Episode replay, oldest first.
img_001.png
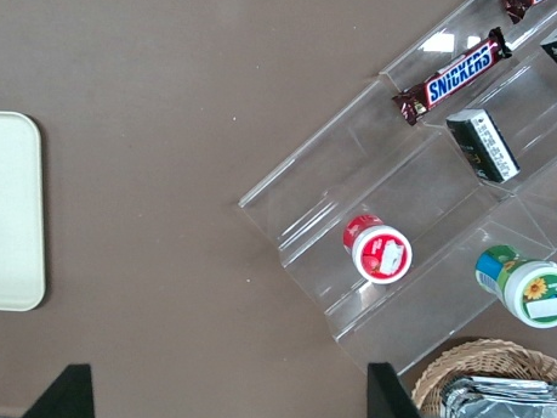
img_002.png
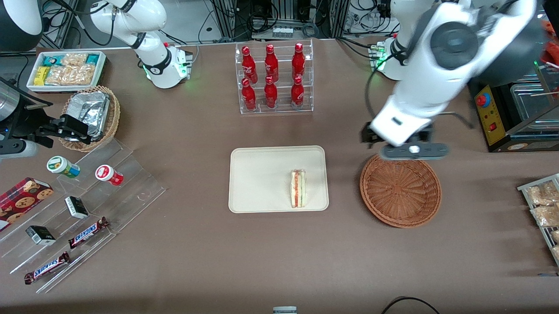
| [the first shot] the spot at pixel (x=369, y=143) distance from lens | 59.3 cm |
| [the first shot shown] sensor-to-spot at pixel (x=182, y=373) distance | 65.1 cm |
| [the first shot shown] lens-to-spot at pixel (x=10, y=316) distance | 63.9 cm |
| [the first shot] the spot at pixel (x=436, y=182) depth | 60.7 cm |
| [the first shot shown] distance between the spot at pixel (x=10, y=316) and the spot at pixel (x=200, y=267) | 26.7 cm |
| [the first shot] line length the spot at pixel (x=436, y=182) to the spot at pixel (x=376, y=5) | 22.6 cm |
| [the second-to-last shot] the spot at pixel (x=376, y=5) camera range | 57.0 cm |
